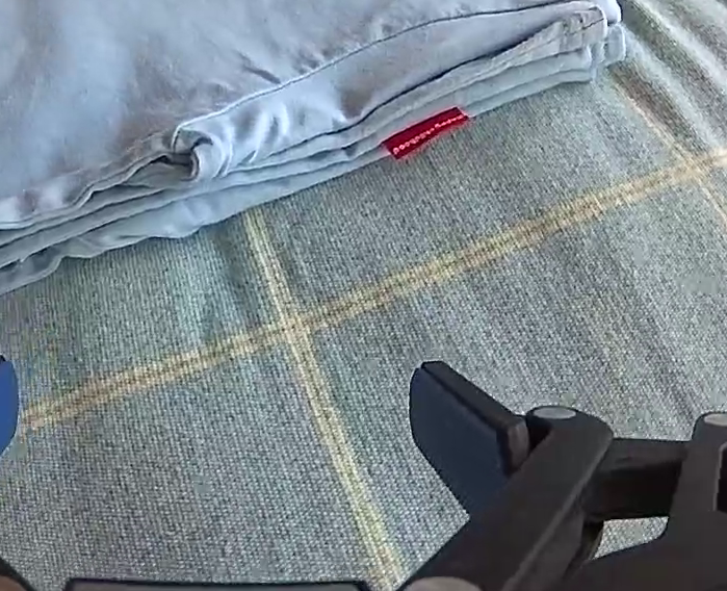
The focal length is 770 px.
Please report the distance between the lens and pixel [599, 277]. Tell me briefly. I'd estimate 24.6 cm.
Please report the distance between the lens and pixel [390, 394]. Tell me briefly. I'd estimate 22.3 cm.
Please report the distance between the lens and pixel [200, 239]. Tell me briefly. I'd estimate 24.9 cm.
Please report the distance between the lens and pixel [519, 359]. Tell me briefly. I'd estimate 23.1 cm.
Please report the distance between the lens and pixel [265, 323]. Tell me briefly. I'd estimate 23.4 cm.
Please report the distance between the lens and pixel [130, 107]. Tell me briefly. I'd estimate 25.4 cm.
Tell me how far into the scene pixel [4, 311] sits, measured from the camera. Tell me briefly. 23.4 cm, roughly.
